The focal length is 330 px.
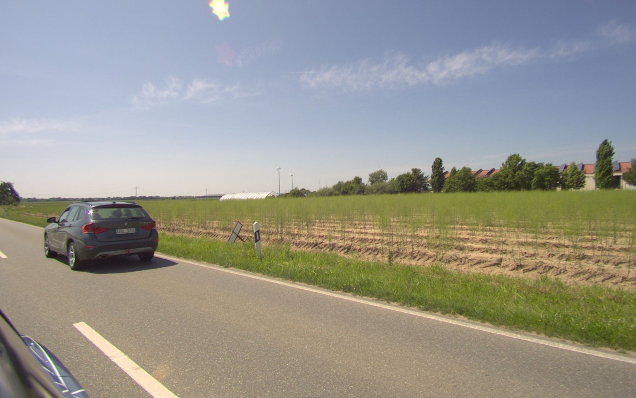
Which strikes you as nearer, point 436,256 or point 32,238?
point 436,256

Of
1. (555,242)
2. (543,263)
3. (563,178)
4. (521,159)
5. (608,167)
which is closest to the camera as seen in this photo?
(543,263)

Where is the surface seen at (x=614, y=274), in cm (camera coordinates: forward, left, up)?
(635, -579, -142)

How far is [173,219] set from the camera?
6706 millimetres

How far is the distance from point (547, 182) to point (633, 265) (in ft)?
259

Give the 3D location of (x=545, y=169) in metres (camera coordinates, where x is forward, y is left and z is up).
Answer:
(71.75, -50.38, 5.86)

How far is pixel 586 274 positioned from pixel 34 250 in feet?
50.1

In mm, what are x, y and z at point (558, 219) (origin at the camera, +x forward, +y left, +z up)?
(11959, -8903, -761)

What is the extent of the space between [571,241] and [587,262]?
4040 mm

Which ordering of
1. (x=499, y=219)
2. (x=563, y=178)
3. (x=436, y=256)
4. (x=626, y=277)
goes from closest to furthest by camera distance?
(x=626, y=277)
(x=436, y=256)
(x=499, y=219)
(x=563, y=178)

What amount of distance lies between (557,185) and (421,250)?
81164 millimetres

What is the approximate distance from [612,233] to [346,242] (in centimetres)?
673

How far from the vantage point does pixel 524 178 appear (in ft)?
245

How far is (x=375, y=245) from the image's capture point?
10233 millimetres

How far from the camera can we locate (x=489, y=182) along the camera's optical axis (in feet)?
262

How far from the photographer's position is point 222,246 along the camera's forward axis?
1063 cm

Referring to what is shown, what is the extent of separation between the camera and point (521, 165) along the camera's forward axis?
7797 centimetres

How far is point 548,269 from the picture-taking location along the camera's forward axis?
7011 mm

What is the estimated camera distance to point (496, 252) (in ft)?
31.4

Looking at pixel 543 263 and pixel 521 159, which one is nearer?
pixel 543 263

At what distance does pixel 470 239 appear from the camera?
1181cm

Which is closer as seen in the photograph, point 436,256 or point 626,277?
point 626,277

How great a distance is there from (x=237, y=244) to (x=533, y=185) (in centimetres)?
8061
